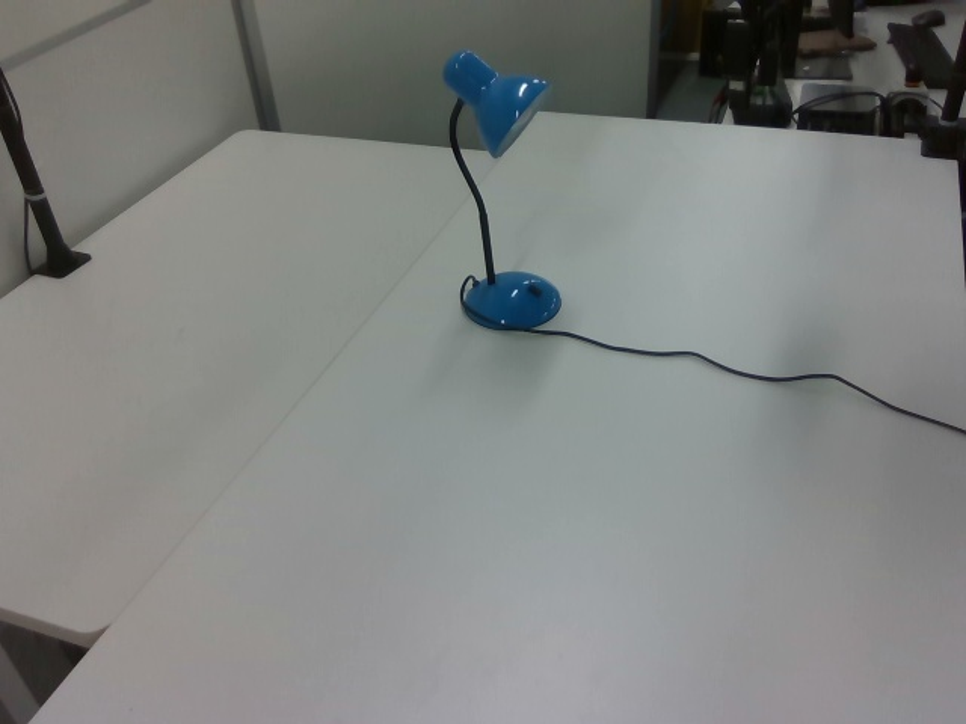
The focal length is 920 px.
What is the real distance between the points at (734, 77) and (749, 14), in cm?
6.7
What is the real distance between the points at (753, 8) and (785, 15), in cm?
10.1
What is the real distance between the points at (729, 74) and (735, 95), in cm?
3.4
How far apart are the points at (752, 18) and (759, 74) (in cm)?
12.2
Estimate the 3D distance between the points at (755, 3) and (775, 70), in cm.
12.5
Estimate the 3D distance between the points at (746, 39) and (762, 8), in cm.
5.2
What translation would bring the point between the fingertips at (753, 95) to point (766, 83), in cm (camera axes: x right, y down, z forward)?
2.3, -2.3, 2.8
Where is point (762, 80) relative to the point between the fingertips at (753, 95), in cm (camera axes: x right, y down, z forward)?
1.9, -2.7, 2.8
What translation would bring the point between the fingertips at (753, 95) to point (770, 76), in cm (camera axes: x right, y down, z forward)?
2.6, -3.0, 2.1
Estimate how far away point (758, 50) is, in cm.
102.1
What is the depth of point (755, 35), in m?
1.020
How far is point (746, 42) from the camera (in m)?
0.994
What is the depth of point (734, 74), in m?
1.015
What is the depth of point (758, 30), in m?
1.018
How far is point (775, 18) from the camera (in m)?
1.040
